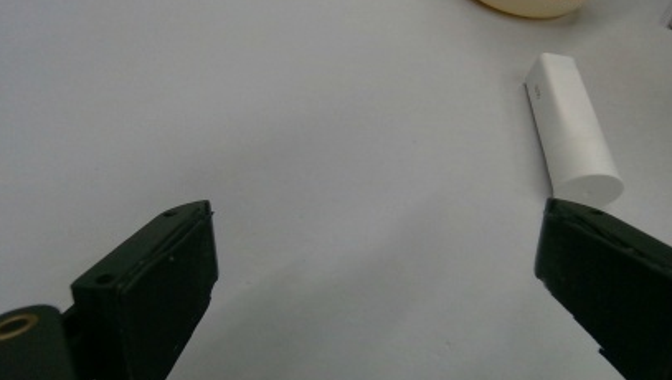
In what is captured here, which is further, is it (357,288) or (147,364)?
(357,288)

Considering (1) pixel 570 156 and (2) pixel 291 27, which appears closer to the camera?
(1) pixel 570 156

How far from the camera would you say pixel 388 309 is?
127 millimetres

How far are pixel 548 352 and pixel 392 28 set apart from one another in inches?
7.73

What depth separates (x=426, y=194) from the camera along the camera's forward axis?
0.16 m

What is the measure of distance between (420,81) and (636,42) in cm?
17.4

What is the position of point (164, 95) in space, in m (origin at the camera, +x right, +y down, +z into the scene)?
(-0.085, -0.047, 0.178)

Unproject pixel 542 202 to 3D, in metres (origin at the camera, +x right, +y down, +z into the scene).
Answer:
(0.093, 0.006, 0.160)

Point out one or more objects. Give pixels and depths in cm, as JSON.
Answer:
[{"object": "stick", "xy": [570, 136], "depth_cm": 15.7}]

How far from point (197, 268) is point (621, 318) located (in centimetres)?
8.5

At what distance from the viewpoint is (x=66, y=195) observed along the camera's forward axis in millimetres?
142

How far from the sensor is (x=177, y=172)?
6.00 inches

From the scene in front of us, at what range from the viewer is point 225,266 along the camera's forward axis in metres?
0.13

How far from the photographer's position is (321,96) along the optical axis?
18.7 cm

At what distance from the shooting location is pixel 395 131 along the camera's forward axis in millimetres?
178

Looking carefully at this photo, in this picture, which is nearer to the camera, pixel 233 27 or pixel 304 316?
pixel 304 316

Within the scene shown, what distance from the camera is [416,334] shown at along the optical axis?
12.2 cm

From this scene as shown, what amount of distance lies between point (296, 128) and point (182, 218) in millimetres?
100
